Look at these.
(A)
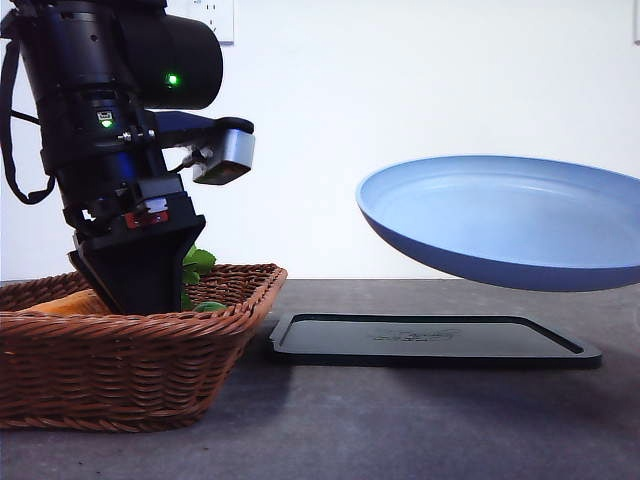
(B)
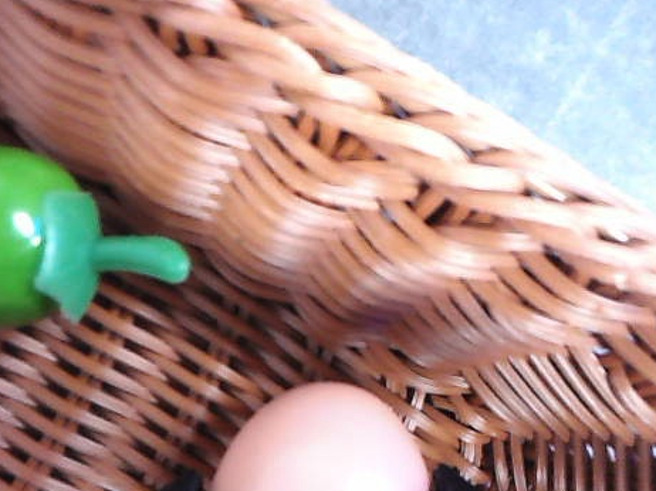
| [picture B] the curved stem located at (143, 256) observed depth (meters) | 0.10 |
